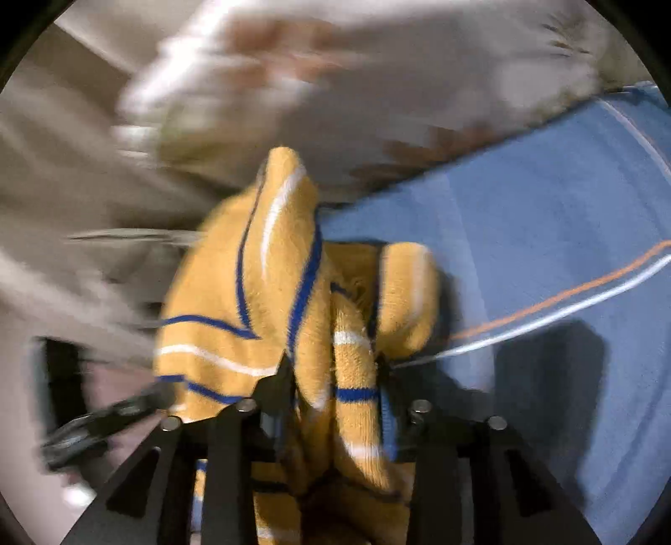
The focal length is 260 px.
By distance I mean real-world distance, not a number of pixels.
direct distance pixel (456, 310)–pixel (364, 479)	11.8 cm.
direct distance pixel (375, 429)–pixel (203, 188)	31.9 cm.
direct distance pixel (140, 225)–pixel (294, 395)	38.2 cm.
pixel (364, 479) depth value	7.7 cm.
more distant of pixel (375, 429) / pixel (203, 188)	Pixel (203, 188).
closer one (pixel (294, 395), pixel (212, 144))	Pixel (294, 395).
camera-nearest of pixel (456, 310) and pixel (140, 225)	Pixel (456, 310).
